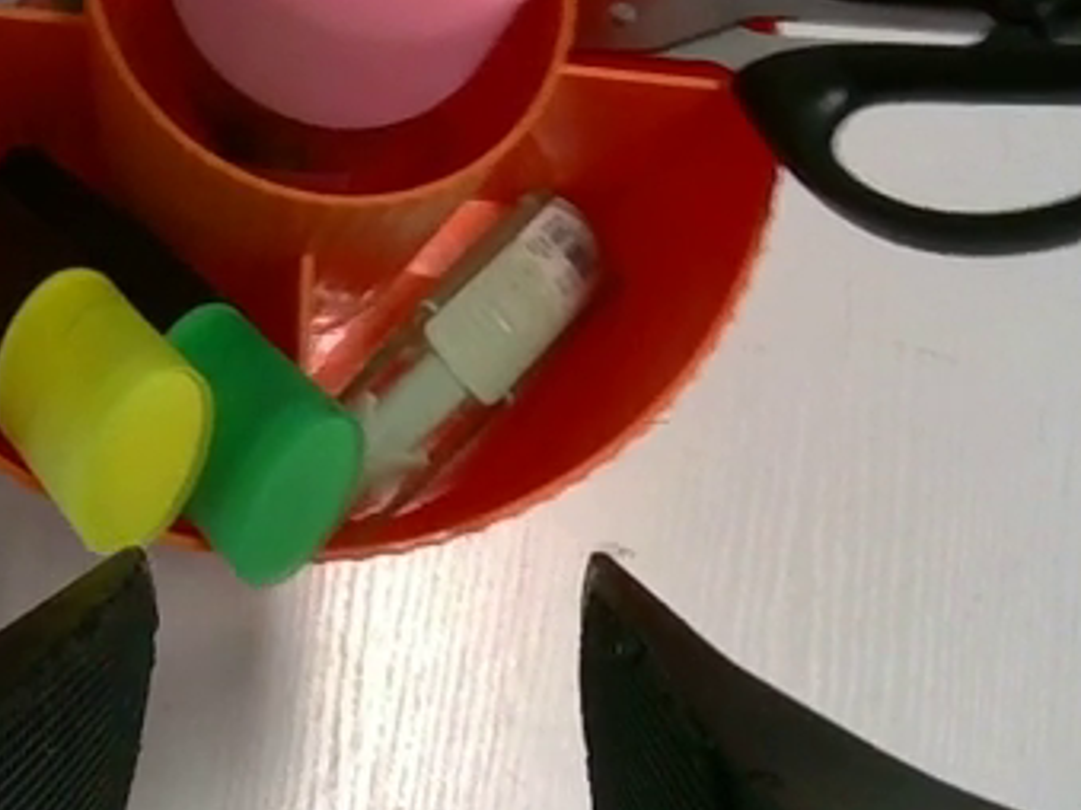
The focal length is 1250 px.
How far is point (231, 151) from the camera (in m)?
0.162
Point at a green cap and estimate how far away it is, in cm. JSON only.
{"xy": [269, 502], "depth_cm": 15.3}
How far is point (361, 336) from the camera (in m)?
0.220
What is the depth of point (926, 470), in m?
0.298
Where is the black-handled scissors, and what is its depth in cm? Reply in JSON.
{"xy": [1057, 33], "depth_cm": 16.5}
